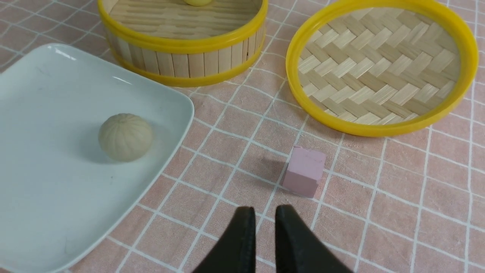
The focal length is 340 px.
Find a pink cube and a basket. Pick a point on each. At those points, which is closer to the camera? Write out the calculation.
Pink cube: at (307, 159), depth ≈ 34.6 cm
Basket: at (182, 44), depth ≈ 40.1 cm
Compare the depths: 34.6 < 40.1
Closer to the camera: pink cube
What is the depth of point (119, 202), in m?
0.336
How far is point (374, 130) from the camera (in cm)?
39.2
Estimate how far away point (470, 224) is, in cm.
35.0
